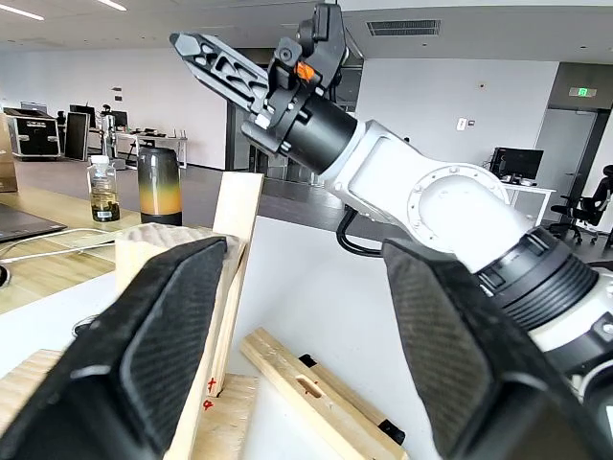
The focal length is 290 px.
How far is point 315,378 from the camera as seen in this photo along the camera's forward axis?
1.059 feet

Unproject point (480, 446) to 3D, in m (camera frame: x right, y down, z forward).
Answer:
(0.032, 0.038, 0.053)

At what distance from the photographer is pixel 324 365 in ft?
1.245

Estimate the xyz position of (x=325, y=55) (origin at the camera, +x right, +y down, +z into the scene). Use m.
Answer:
(0.014, -0.123, 0.194)

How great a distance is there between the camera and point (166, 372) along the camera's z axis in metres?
0.062

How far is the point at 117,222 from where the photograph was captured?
80.5 cm

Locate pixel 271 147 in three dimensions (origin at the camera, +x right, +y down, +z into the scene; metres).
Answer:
(-0.023, -0.064, 0.200)

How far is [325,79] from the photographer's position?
0.196 metres

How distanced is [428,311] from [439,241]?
0.134 meters

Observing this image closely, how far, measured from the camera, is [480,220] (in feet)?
0.593

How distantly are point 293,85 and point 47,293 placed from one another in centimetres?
54.4

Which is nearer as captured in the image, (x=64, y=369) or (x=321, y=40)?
(x=64, y=369)

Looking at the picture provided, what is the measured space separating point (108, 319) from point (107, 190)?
86.8 cm

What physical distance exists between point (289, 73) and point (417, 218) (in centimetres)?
12.4

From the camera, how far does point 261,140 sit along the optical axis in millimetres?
201

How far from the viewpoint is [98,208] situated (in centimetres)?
76.7

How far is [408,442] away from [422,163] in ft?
0.889

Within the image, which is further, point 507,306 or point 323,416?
point 323,416

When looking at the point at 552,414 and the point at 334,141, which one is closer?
the point at 552,414

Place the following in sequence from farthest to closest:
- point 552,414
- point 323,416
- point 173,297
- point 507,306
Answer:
1. point 323,416
2. point 507,306
3. point 173,297
4. point 552,414

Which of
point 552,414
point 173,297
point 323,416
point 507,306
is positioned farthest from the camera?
point 323,416

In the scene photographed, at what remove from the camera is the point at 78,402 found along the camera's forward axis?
0.047m

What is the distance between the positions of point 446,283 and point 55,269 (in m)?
0.709
